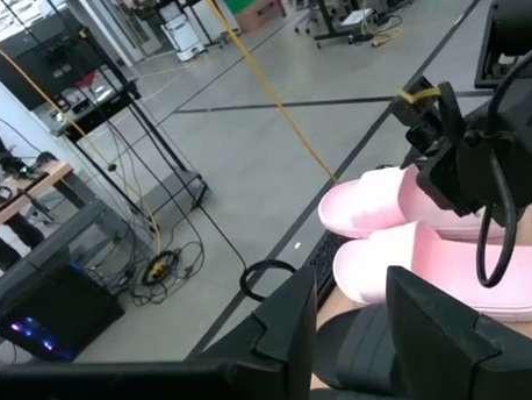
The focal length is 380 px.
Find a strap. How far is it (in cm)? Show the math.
Position in the image: (366, 356)
Opposite edges: (362, 390), (373, 305)
Apparent size = √((373 − 362)² + (390 − 305)²) = 86 px
Real size ≈ 7.8 cm
Distance from the camera = focal length × real size / apparent size = 380 × 7.8 / 86 = 34.5 cm
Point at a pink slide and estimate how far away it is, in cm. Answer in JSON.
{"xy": [408, 245], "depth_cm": 41.2}
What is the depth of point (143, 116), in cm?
289.8
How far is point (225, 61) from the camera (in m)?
5.287
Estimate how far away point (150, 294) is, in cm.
235.7
